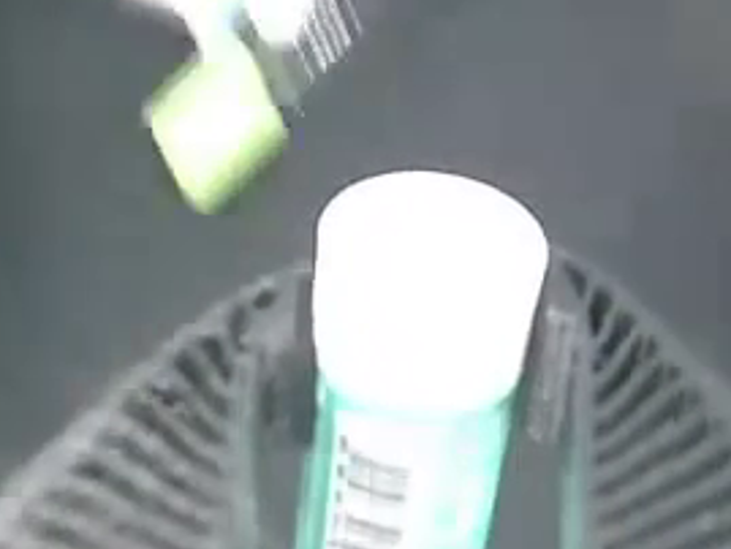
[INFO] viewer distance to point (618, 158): 0.290 m.
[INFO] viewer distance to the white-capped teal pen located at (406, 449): 0.123 m.
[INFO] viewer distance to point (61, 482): 0.101 m.
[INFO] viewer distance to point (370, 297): 0.117 m.
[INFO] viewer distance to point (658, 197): 0.292 m.
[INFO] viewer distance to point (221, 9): 0.271 m.
